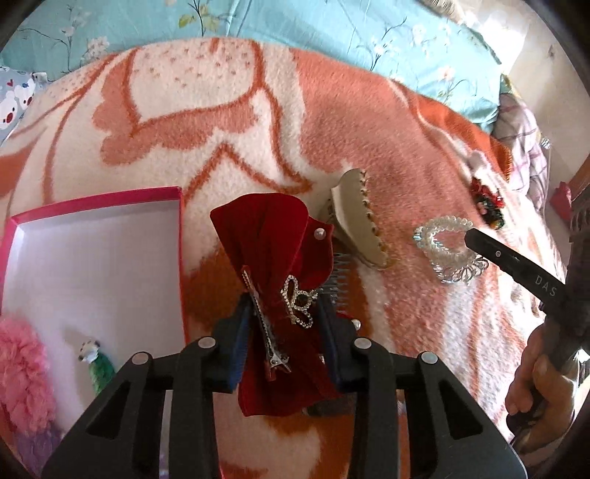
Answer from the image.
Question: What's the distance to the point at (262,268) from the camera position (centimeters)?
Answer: Approximately 11.3 centimeters.

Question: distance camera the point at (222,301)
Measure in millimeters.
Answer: Approximately 157 millimeters.

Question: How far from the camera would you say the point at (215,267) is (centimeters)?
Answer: Approximately 16.9 centimeters.

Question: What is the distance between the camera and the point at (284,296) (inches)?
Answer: Approximately 4.3 inches.

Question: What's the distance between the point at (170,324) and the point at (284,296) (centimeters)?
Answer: Approximately 8.6 centimeters.

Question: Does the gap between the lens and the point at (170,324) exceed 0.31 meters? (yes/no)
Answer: No.

